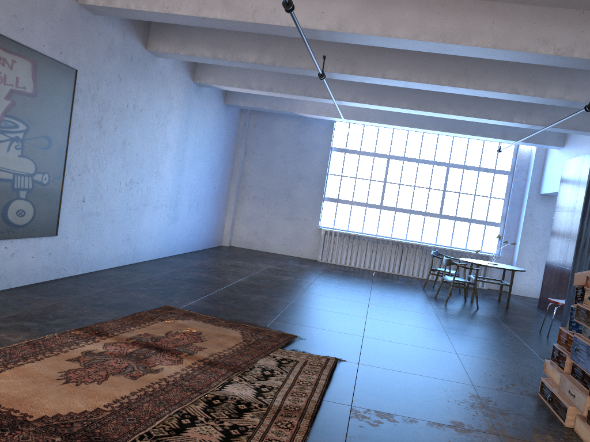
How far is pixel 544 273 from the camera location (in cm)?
1085

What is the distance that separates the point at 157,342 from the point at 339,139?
9.60m

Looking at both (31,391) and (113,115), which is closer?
(31,391)

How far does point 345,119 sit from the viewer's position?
457 inches

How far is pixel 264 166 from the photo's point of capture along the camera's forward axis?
44.4 ft

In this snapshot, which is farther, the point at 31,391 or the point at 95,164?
the point at 95,164

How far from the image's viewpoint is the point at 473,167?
42.4 feet

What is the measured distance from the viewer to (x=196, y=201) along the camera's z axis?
36.6ft

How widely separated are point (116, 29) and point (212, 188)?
526 centimetres

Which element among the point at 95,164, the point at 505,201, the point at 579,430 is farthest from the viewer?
the point at 505,201

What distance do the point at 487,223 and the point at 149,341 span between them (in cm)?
1024

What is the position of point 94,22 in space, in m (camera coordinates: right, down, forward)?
(-2.89, -2.72, 6.63)

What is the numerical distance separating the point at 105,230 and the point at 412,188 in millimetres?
7953

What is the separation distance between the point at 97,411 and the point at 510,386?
3.77 meters

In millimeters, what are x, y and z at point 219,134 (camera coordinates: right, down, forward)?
(-2277, -2297, 11977)

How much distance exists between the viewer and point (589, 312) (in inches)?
162

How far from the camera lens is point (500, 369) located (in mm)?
5546

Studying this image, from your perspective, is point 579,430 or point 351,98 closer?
point 579,430

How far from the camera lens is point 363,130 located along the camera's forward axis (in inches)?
522

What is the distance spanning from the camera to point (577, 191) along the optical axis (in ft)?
31.9

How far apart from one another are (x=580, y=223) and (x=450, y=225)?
652cm

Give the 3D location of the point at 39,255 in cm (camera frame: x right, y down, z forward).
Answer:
(-341, 29, 627)

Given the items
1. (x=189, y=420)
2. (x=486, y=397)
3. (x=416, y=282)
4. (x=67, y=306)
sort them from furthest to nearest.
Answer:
(x=416, y=282), (x=67, y=306), (x=486, y=397), (x=189, y=420)
